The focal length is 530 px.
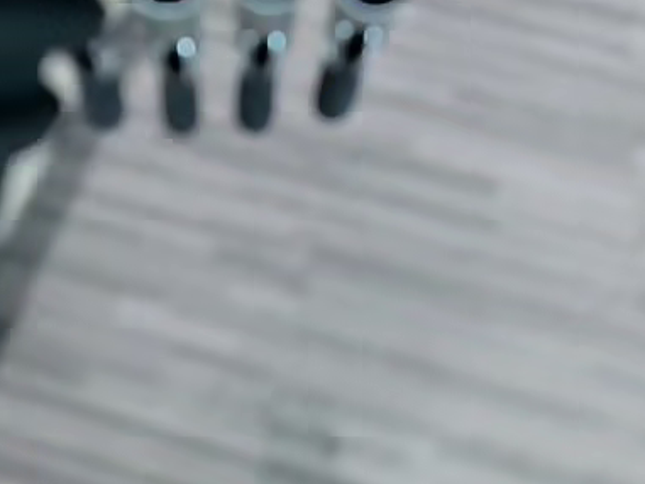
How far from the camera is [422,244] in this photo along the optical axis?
0.71 meters

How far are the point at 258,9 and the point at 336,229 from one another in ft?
1.87

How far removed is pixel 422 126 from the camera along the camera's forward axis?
2.598 ft

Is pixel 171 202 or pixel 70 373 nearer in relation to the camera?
pixel 70 373

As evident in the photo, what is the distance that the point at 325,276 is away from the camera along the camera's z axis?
2.184 ft

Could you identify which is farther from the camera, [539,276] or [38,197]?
[539,276]

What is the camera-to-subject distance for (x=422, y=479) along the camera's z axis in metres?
0.59

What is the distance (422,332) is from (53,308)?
43.2 centimetres

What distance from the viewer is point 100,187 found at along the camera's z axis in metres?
0.66

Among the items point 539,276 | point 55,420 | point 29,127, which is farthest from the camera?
point 539,276

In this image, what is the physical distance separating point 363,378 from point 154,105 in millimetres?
459

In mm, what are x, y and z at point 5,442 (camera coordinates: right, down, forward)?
(-329, 211, 523)

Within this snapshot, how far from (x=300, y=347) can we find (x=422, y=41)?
53.0 cm

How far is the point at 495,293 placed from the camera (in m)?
0.70

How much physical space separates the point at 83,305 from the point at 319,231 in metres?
0.30

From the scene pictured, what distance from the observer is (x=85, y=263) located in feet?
2.02

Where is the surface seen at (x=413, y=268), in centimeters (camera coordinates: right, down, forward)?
(10.9, 3.2, 69.2)

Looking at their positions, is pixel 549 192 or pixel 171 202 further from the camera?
pixel 549 192

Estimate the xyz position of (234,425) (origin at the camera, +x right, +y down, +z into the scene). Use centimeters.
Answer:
(-9.5, 19.7, 57.4)

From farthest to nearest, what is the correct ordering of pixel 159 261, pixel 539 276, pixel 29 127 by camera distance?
1. pixel 539 276
2. pixel 159 261
3. pixel 29 127

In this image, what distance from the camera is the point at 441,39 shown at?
87.4 cm

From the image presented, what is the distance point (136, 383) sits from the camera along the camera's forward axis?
572mm

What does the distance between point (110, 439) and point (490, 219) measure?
0.53m
